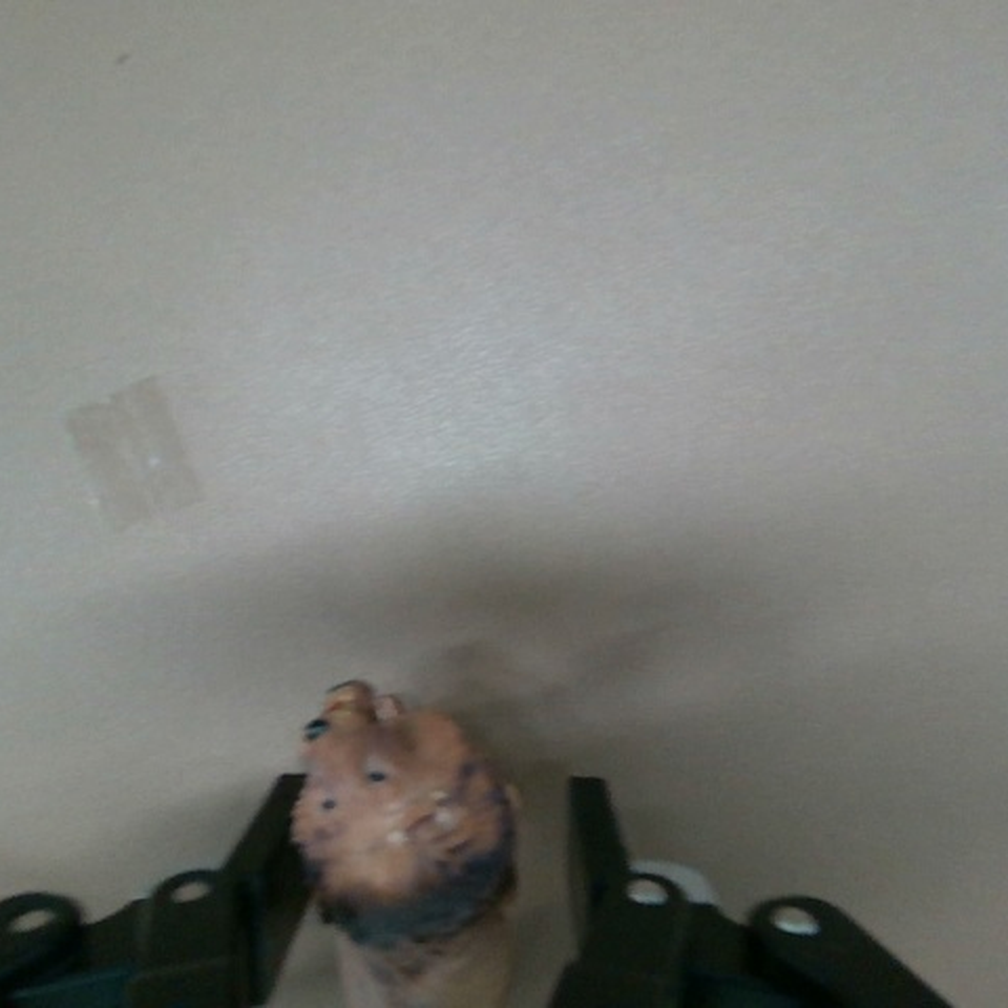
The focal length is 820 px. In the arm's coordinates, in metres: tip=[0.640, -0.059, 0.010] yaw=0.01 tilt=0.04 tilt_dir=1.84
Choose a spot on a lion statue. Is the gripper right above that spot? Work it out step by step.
Lion statue: pixel (406, 820)
Spot straight below the gripper: (440, 820)
Offset right in the image ≈ -0.001 m
Offset up in the image ≈ 0.022 m
Image right, in the arm's axes = (cos(yaw), sin(yaw)) = (cos(0.01), sin(0.01)) = (1.000, 0.010)
Image up, in the arm's axes = (-sin(yaw), cos(yaw)) = (-0.010, 1.000)
Move = offset right × image right + offset up × image up = -0.001 × (1.000, 0.010) + 0.022 × (-0.010, 1.000) = (-0.001, 0.022) m
Target = tip + move = (0.640, -0.059) + (-0.001, 0.022) = (0.639, -0.037) m
Length of the move = √((-0.001)² + 0.022²) = 0.022 m
Lined up (within 0.02 m)? 0.022 ≥ 0.02, so no
